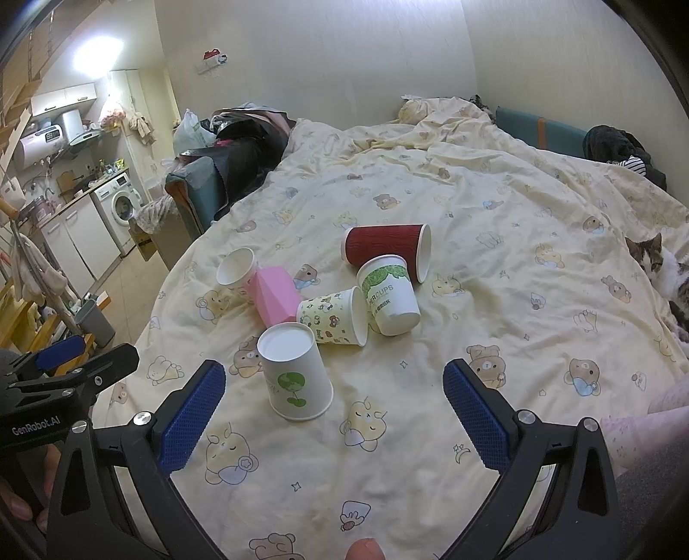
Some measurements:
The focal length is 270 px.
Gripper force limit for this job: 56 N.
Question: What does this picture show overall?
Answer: A gripper reaches over a bed with a cartoon-animal sheet on which several cups are scattered, with a kitchen area behind to the left and a cat at the right edge.

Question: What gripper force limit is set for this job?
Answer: 56 N

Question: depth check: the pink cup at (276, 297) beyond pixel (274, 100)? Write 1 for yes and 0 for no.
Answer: 0

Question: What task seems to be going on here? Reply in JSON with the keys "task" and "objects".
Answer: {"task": "picking up or gathering scattered items", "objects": "cups"}

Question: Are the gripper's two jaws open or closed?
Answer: Open

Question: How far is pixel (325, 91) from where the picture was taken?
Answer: 136.1 centimeters.

